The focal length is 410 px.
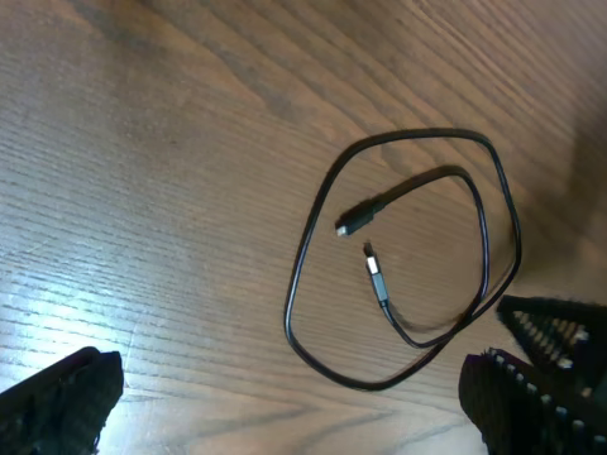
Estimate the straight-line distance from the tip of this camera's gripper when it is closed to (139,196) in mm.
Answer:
144

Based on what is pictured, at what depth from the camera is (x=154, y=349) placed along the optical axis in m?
0.23

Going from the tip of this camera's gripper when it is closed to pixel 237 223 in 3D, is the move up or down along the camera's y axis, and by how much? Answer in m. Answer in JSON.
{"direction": "up", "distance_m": 0.036}

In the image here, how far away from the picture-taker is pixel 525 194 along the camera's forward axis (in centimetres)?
32.6

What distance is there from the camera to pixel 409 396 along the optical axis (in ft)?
1.14

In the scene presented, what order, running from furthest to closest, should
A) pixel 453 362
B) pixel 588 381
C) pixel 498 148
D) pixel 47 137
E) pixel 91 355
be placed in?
pixel 453 362 > pixel 498 148 > pixel 588 381 > pixel 47 137 > pixel 91 355

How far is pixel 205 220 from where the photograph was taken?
223mm

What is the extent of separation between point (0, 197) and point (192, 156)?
8.8 cm

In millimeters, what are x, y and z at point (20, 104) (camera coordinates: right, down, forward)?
(-121, -53, 172)

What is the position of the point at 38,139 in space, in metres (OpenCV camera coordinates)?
(-0.118, -0.039, 0.179)

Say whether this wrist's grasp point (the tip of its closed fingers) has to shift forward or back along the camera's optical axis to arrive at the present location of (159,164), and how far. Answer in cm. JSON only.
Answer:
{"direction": "forward", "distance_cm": 10.9}

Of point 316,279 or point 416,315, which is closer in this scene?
point 316,279

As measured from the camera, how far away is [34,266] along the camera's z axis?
0.636 feet

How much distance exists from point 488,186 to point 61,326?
0.29 metres

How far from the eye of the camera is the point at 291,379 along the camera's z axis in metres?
0.29

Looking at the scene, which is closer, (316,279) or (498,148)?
(316,279)

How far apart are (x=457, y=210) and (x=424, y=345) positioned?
0.11 meters

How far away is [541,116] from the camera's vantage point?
0.31m

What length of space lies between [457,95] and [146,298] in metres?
0.23

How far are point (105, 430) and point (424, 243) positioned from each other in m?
0.24

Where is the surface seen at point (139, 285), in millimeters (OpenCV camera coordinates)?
(-88, 31, 219)

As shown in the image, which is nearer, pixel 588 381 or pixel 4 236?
pixel 4 236

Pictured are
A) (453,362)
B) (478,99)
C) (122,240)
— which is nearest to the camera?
(122,240)

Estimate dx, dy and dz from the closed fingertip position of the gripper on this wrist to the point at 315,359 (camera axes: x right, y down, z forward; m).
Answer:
(0.011, 0.059, 0.194)

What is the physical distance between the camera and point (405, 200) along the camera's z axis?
278 mm

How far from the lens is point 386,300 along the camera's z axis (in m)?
0.29

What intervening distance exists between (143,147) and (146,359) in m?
0.12
